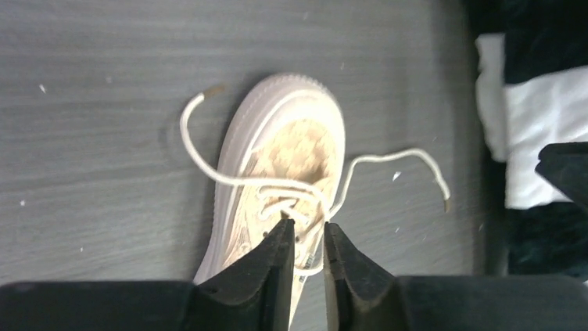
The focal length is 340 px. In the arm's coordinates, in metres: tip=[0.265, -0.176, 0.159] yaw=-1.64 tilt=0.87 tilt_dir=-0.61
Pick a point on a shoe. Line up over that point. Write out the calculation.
Shoe: pixel (277, 175)
Where the gripper would land: (235, 190)
Gap right in the image ≈ 0.036 m
Gap up in the image ≈ 0.006 m
Image right, in the arm's axes = (cos(yaw), sin(yaw)) = (cos(-1.64), sin(-1.64)) = (-0.069, -0.998)
Image up, in the arm's axes = (-sin(yaw), cos(yaw)) = (0.998, -0.069)
Move = gap right × image right + gap up × image up = 0.036 × (-0.069, -0.998) + 0.006 × (0.998, -0.069) = (0.004, -0.036) m
Target = tip + move = (0.265, -0.176) + (0.004, -0.036) = (0.269, -0.212) m
Distance to move = √(0.004² + (-0.036)²) = 0.036 m
Lined up before moving (within 0.02 m)? 0.036 ≥ 0.02, so no
